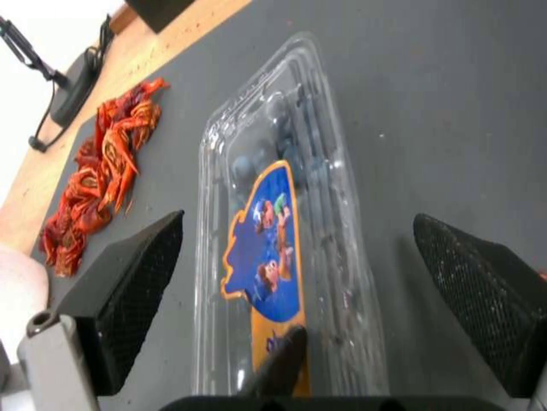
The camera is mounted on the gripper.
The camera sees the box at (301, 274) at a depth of 143 mm.
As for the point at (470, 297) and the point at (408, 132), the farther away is the point at (408, 132).
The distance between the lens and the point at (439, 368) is 123 mm.
